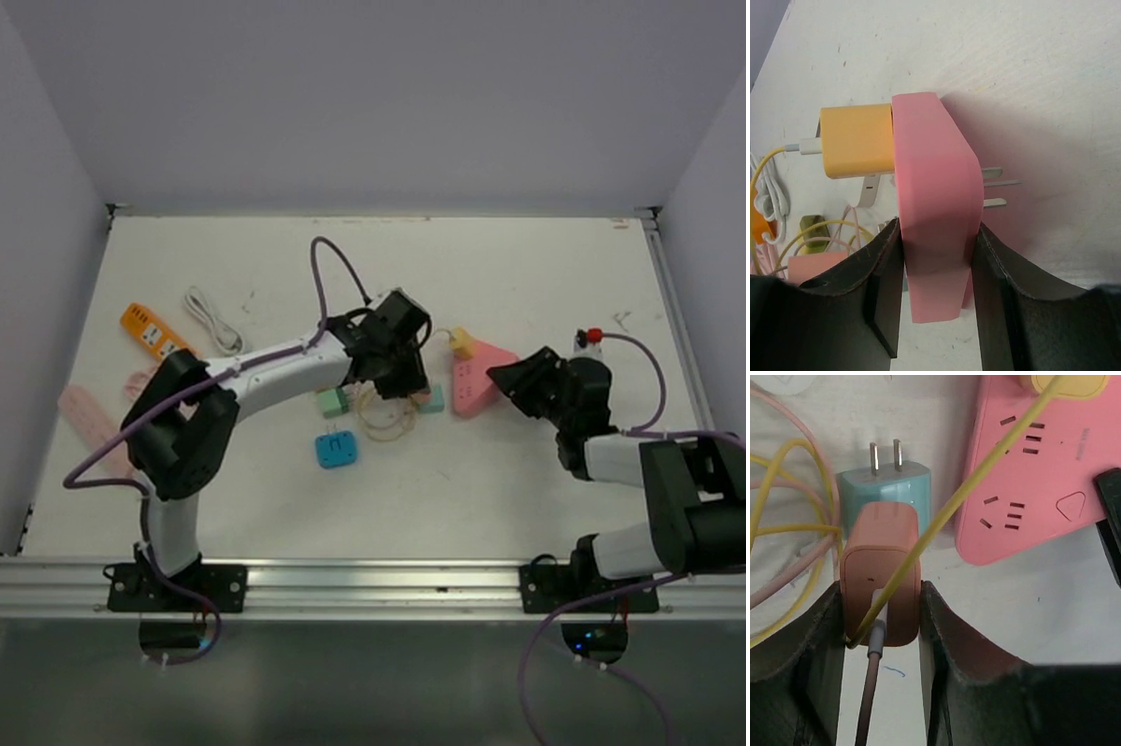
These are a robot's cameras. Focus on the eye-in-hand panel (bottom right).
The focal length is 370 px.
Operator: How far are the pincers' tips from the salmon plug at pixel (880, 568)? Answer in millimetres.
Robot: 28
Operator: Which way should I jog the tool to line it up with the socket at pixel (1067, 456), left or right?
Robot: right
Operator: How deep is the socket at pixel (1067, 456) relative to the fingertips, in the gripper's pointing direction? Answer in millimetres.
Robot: 64
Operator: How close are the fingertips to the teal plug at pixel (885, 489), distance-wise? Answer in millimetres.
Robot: 46
